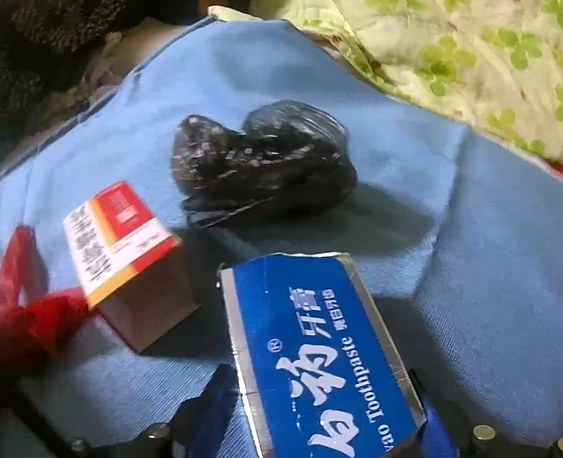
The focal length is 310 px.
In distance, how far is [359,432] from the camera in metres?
0.074

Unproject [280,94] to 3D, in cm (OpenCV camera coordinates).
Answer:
(-0.5, -16.4, 35.0)

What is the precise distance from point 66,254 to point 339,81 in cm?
37.5

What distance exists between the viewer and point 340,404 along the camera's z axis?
8.1 centimetres

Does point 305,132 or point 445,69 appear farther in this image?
point 445,69

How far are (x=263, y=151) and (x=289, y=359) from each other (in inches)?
4.31

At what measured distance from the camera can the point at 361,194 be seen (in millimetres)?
211

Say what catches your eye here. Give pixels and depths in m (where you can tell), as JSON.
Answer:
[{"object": "green-flowered quilt", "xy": [513, 35]}, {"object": "blue toothpaste box", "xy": [318, 366], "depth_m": 0.091}]

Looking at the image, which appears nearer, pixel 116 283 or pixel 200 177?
pixel 116 283

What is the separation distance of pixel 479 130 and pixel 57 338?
55.6cm

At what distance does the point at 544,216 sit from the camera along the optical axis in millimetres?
221

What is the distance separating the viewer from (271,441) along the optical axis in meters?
0.074

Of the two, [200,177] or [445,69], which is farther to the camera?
[445,69]

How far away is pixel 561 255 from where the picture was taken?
18.1cm

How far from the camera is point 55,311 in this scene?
13.8 cm

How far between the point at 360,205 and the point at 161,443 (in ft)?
0.589

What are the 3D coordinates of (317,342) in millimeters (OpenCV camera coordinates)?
(12, 38, 97)

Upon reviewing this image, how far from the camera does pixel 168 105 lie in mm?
359
